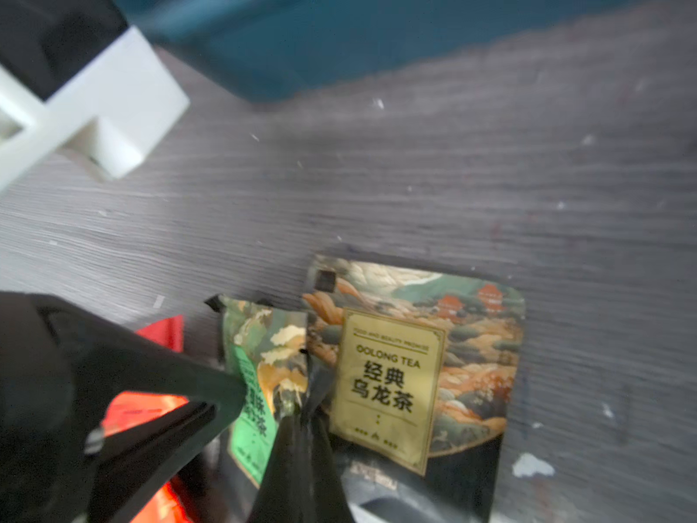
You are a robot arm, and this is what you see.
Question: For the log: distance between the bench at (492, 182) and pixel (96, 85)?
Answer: About 116 millimeters, straight-line.

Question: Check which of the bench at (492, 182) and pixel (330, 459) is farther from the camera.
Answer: The bench at (492, 182), it's more distant.

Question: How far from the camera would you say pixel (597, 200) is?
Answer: Maybe 100 millimeters.

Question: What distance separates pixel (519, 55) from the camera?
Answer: Roughly 105 millimeters from the viewpoint.

